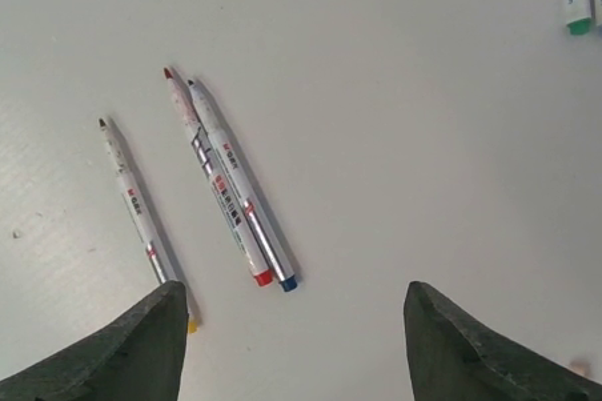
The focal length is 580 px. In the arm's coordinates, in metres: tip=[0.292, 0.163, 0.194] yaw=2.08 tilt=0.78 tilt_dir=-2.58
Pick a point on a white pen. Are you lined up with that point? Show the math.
White pen: at (268, 240)
Where the gripper would land if it went straight down: (314, 219)
Gap right in the image ≈ -0.026 m
Gap up in the image ≈ -0.012 m
Image right, in the arm's axes = (cos(yaw), sin(yaw)) = (cos(2.08), sin(2.08)) = (-0.487, 0.873)
Image up, in the arm's axes = (-sin(yaw), cos(yaw)) = (-0.873, -0.487)
Move = gap right · image right + gap up · image up = -0.026 · (-0.487, 0.873) + (-0.012) · (-0.873, -0.487) = (0.023, -0.017) m
Goal = tip + move = (0.292, 0.163) + (0.023, -0.017) = (0.315, 0.146) m
Length of the move = √(0.023² + (-0.017)²) = 0.029 m
Lined up (within 0.02 m)? 0.029 ≥ 0.02, so no
